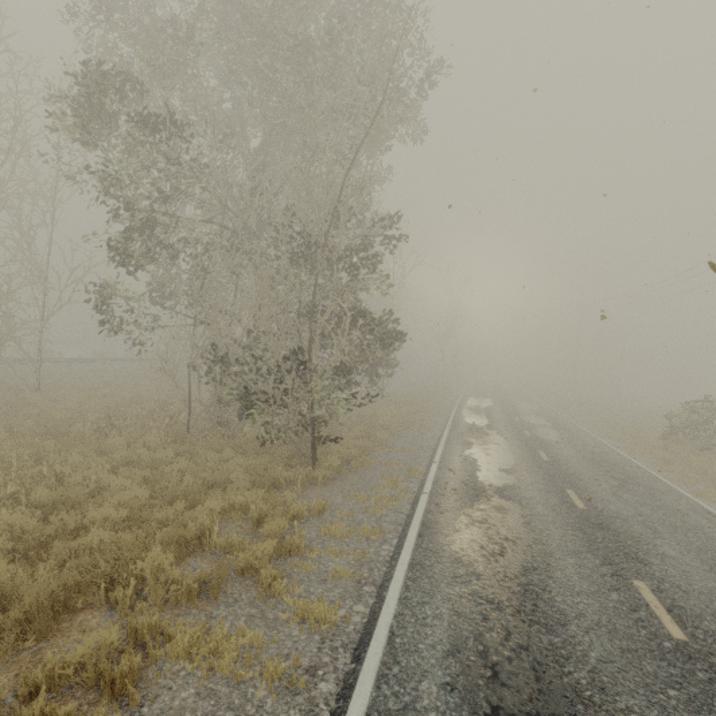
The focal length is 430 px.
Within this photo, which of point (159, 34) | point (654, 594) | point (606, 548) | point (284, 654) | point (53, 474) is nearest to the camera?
point (284, 654)

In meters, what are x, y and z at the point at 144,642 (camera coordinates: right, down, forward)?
(-2.48, 3.31, 4.91)

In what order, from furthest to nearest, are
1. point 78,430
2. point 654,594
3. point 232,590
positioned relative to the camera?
1. point 78,430
2. point 654,594
3. point 232,590

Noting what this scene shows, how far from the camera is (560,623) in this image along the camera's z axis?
5714mm

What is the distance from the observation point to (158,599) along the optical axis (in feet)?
18.5

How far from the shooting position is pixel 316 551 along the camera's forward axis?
746 centimetres

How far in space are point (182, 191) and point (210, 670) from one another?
12.6 metres

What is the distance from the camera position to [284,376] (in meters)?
11.6

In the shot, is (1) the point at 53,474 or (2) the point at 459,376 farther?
(2) the point at 459,376

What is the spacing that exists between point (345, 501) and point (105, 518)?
16.3 feet

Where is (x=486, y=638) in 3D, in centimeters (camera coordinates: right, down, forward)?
(155, 342, 531)

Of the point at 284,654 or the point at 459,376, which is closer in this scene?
the point at 284,654

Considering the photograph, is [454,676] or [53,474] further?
[53,474]

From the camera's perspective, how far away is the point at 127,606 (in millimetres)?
5357

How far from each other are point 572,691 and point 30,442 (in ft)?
41.0

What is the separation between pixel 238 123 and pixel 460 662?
1607 centimetres

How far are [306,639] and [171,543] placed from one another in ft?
10.6

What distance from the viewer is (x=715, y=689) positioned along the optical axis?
478 centimetres

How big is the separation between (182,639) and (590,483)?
1178 cm

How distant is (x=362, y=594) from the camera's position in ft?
20.8

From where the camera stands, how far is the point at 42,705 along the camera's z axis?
3.68 m

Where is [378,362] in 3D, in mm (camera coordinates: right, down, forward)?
(864, 225, 18544)

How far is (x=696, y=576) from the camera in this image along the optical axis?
7.48 metres
